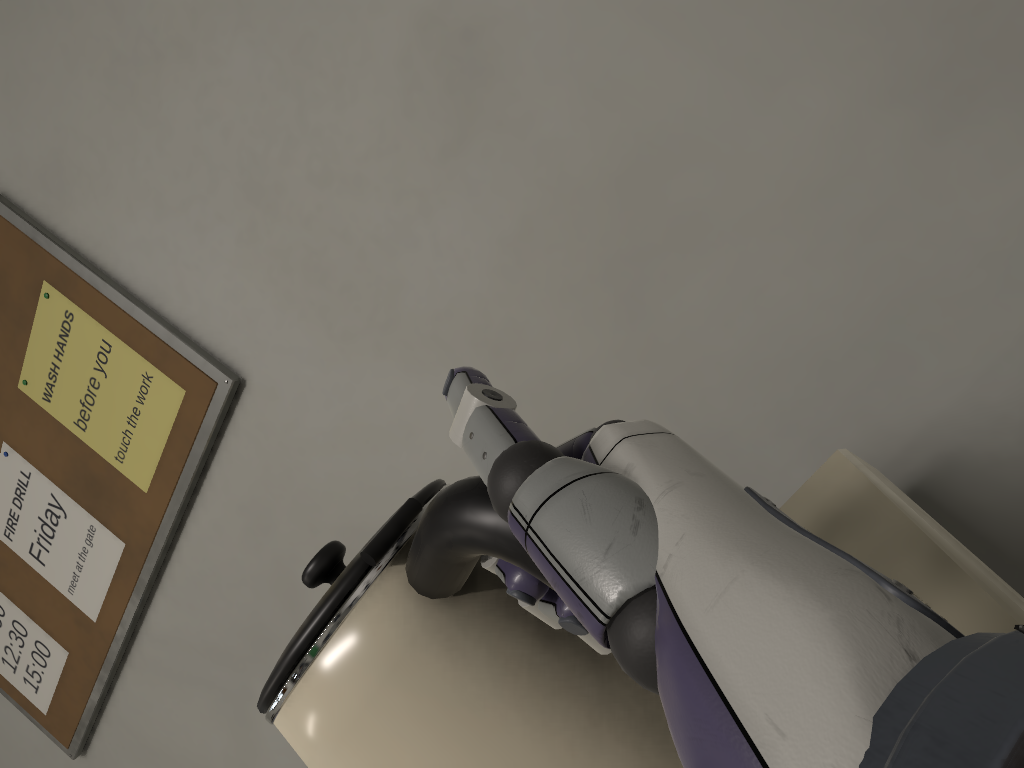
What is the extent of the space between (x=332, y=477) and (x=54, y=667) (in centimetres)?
81.2

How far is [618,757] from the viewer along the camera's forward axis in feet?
0.527

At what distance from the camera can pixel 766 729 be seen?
0.062 m

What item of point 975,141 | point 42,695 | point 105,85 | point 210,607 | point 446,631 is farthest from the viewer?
point 42,695

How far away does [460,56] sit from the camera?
21.34 inches

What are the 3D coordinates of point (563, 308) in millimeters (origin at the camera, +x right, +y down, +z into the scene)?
(59, -87, 568)

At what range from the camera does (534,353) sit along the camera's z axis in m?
0.589

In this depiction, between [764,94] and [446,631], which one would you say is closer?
[446,631]

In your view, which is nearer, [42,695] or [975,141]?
[975,141]

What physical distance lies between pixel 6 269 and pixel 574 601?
3.552 ft

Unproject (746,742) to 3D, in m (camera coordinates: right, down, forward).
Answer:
(0.030, 0.045, 0.062)

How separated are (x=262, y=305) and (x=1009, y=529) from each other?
2.947ft

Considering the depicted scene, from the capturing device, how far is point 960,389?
1.571 ft

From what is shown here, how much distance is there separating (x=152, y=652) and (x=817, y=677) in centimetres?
118.7

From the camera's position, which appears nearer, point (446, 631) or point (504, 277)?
point (446, 631)

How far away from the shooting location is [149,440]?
2.526ft

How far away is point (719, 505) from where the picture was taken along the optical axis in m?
0.095

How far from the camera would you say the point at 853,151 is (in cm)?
46.3

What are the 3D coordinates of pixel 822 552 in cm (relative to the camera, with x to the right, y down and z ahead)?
(5.0, 2.7, 8.0)

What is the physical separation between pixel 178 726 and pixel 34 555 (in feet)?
1.365

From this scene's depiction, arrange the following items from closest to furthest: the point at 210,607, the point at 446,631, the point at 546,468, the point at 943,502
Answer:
the point at 546,468
the point at 446,631
the point at 943,502
the point at 210,607

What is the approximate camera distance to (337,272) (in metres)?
0.639

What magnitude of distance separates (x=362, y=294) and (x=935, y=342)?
62.7cm
